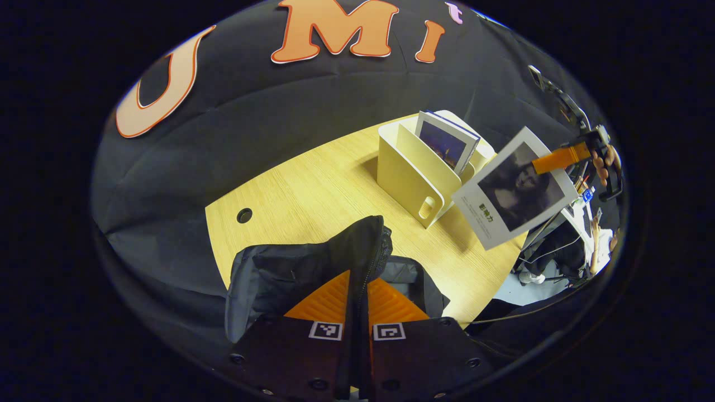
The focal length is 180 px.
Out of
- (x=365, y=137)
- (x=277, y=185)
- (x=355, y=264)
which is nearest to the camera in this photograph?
(x=355, y=264)

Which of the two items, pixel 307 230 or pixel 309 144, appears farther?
pixel 309 144

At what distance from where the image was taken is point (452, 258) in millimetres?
394

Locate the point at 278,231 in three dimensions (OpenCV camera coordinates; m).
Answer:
(-0.207, 0.081, 0.443)

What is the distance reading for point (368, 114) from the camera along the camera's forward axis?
24.56 inches

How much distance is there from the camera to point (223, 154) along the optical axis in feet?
1.296

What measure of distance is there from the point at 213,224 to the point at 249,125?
37.2cm

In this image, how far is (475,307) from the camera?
305mm

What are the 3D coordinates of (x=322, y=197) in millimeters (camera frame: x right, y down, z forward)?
(-95, -24, 512)

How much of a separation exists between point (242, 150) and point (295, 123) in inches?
7.39

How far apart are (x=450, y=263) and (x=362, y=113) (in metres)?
0.643

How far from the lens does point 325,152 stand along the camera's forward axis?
0.634 meters

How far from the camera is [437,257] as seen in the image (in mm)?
399

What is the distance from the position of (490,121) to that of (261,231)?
5.477 ft

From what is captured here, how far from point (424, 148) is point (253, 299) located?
554mm

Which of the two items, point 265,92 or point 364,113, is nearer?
point 265,92

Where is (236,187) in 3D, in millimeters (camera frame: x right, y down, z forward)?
(-424, -70, 530)

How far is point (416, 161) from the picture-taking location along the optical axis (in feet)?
1.484

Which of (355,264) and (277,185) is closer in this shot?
(355,264)

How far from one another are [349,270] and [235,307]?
0.312 m

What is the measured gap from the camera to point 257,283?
0.301m

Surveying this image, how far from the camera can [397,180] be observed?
17.34 inches

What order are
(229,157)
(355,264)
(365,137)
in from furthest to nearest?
(365,137), (229,157), (355,264)
